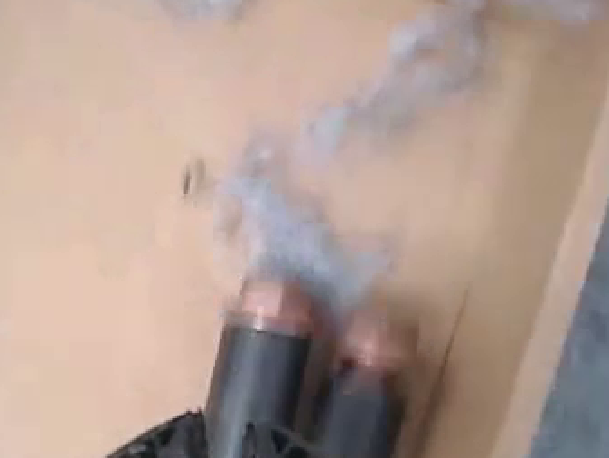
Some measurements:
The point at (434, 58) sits 21.0 centimeters from the camera.
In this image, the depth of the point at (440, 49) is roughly 21.1 centimeters.
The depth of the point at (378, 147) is 20.7 centimeters.
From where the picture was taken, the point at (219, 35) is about 20.8 centimeters away.
